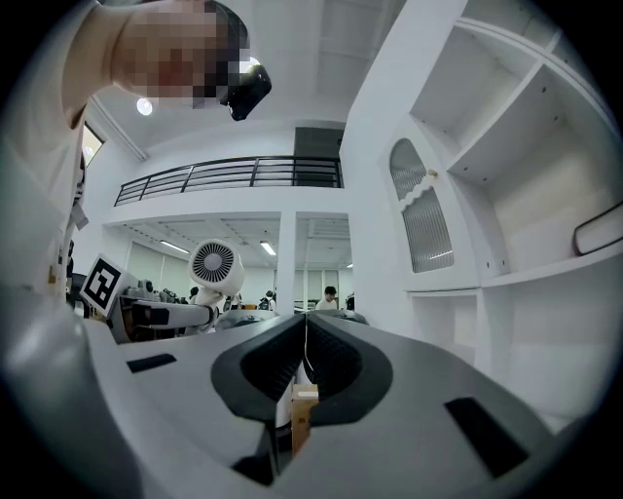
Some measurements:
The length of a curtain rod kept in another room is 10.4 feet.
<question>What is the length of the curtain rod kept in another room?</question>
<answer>The curtain rod is 10.4 feet long.</answer>
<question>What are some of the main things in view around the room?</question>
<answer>Shelving unit, black railing, ceiling lights, people, gripper</answer>
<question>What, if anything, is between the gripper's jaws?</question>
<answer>A small brown, box-like object is between the gripper's jaws.</answer>
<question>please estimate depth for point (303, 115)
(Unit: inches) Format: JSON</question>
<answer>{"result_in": 111.9}</answer>
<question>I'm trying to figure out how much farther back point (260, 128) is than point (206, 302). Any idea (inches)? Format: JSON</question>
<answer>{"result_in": 110.6}</answer>
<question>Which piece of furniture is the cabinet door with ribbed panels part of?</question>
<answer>The white shelving unit</answer>
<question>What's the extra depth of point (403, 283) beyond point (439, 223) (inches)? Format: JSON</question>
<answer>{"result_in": 6.2}</answer>
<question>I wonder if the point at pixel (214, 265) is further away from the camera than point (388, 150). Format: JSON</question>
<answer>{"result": false}</answer>
